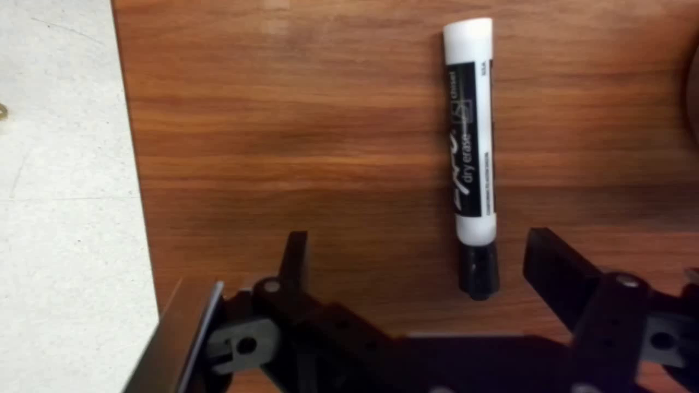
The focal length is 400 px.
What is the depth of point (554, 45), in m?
0.164
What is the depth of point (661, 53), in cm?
16.4
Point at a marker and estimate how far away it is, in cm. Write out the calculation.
Location: (473, 158)
Opposite edges: (450, 160), (493, 159)
Size in the image = sqrt((493 - 450)^2 + (160 - 159)^2) = 43 px
True size: about 1.6 cm
Depth = focal length * true size / size in the image = 400 * 1.6 / 43 = 14.9 cm
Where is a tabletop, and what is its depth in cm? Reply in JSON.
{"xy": [327, 136], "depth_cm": 17.5}
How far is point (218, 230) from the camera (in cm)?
18.8
